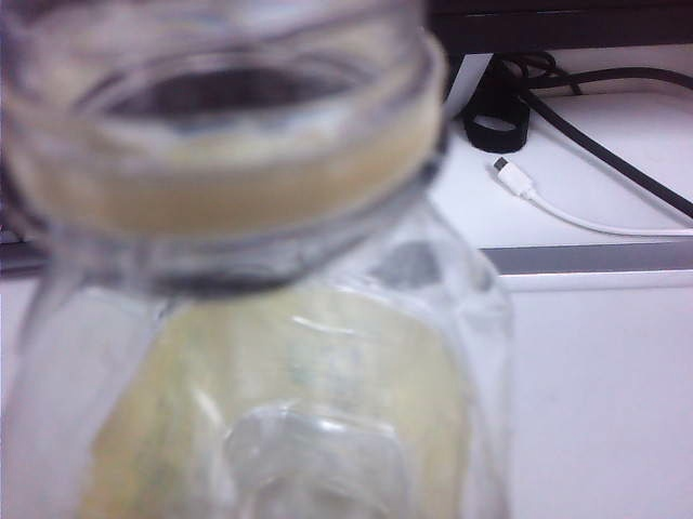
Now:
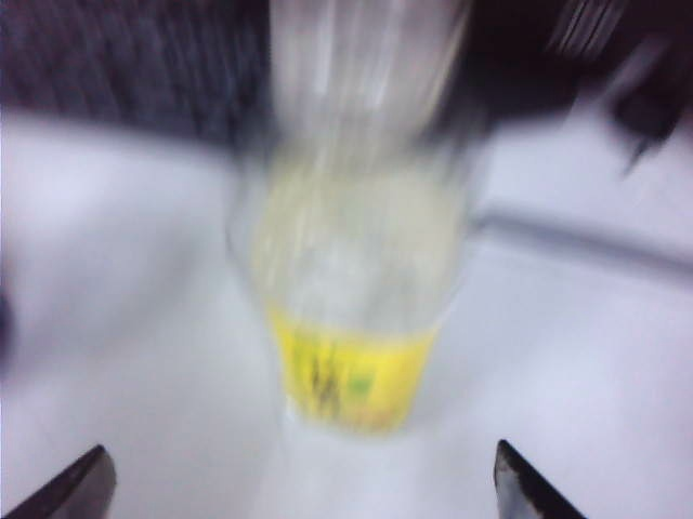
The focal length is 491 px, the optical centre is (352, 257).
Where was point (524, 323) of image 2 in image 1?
[437, 367]
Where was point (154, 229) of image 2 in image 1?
out of view
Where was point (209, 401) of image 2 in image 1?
out of view
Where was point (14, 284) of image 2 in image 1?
out of view
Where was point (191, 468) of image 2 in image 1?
out of view
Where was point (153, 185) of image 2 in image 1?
out of view
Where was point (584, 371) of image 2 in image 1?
[520, 407]
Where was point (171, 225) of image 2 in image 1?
out of view
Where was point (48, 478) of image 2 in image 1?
out of view
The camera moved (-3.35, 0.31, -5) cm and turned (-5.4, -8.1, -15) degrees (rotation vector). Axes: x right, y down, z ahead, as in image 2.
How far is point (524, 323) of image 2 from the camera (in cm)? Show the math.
In image 1: (437, 367)
Lens distortion: small
With the camera's turn undone = (437, 367) rotated by (5.4, 8.1, 15) degrees = (481, 350)
Shift in x = 481 - 524 = -43 px
Pixels from centre = 481 - 352 = 129 px
Depth = (focal length · move right - pixels from centre · move ahead) / shift = (491 · (-3.35) - 129 · (-5)) / (-43) = (-1644.85 - (-645)) / (-43) = -999.85 / (-43) = 23.3 cm
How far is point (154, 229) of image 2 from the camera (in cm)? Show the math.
In image 1: out of view, so can't triangulate
Estimated depth ≈ 26.2 cm
